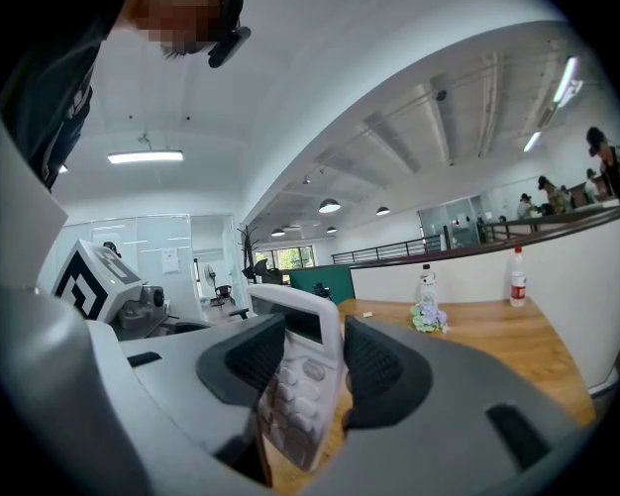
Judging by eye, the spot at pixel (190,243) is 2.64 meters from the camera.
The spot at pixel (292,320) and the spot at pixel (195,301) differ in depth, and the closer of them is the spot at pixel (292,320).
The spot at pixel (414,248) has a depth from the camera of 4.93 meters.
Judging by eye, the spot at pixel (198,309) is 2.61 meters from the camera.
